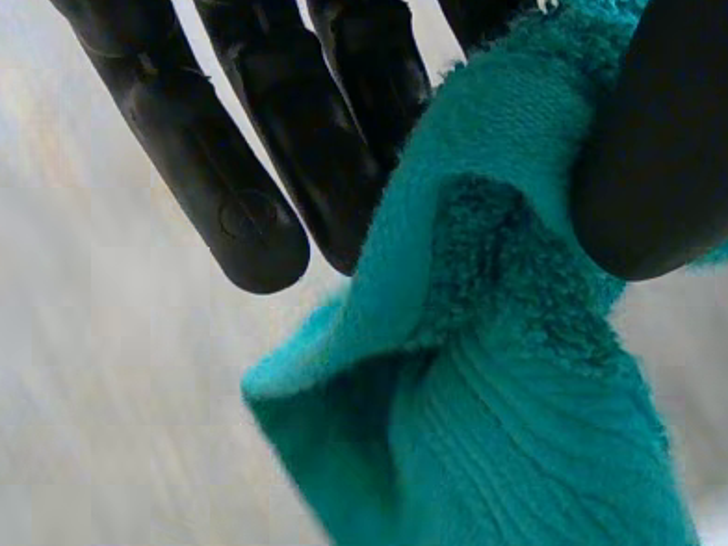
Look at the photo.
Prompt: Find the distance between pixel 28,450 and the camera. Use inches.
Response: ~16.9 inches.

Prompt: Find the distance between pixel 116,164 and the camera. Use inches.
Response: ~17.4 inches.

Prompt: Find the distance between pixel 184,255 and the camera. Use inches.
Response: ~17.0 inches.

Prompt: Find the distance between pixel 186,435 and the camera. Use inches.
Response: ~16.5 inches.

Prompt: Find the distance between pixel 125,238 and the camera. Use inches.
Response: ~17.2 inches.

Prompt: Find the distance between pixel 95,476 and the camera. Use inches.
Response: ~16.6 inches.

